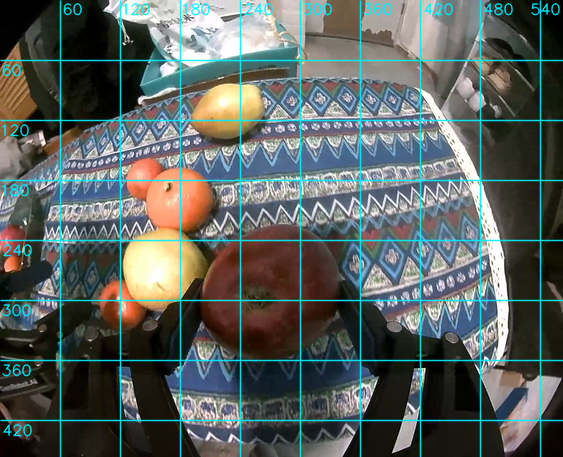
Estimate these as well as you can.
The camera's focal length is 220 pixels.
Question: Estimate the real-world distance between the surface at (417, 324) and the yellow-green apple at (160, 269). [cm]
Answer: Taking depth into account, the surface at (417, 324) and the yellow-green apple at (160, 269) are 22.0 centimetres apart.

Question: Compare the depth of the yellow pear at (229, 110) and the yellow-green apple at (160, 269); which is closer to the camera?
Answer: Between the yellow-green apple at (160, 269) and the yellow pear at (229, 110), the nearer to the camera turns out to be the yellow-green apple.

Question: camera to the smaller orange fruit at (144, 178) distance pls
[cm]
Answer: The distance from the camera to the smaller orange fruit at (144, 178) is 18.7 centimetres.

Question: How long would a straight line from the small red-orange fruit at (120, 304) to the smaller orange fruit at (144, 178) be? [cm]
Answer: The direct distance between the small red-orange fruit at (120, 304) and the smaller orange fruit at (144, 178) works out to 12.3 centimetres.

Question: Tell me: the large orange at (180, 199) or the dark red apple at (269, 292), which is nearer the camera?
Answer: Of the large orange at (180, 199) and the dark red apple at (269, 292), the camera is closer to the dark red apple.

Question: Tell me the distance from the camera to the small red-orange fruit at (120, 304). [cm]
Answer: Relative to the camera, the small red-orange fruit at (120, 304) sits at a depth of 14.0 centimetres.

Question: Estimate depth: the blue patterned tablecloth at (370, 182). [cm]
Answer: By my estimate, the blue patterned tablecloth at (370, 182) is 21.0 centimetres from the camera.

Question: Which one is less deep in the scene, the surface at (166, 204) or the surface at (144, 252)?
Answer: Between the surface at (166, 204) and the surface at (144, 252), the one more in the foreground is the surface at (144, 252).

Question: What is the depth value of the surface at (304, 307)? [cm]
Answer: The surface at (304, 307) has a depth from the camera of 8.3 centimetres.

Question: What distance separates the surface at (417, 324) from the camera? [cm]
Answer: The distance from the camera to the surface at (417, 324) is 15.3 centimetres.

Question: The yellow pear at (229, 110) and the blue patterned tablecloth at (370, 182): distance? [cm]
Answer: Straight-line distance, the yellow pear at (229, 110) to the blue patterned tablecloth at (370, 182): 16.2 centimetres.

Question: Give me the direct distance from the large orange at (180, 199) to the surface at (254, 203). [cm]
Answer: As the crow flies, the large orange at (180, 199) to the surface at (254, 203) is 7.6 centimetres.

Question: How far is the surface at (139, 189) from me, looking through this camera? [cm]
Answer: Measured from the camera, the surface at (139, 189) is 19.0 centimetres away.

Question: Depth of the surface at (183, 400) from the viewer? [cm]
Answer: The z-distance from the camera to the surface at (183, 400) is 12.6 centimetres.

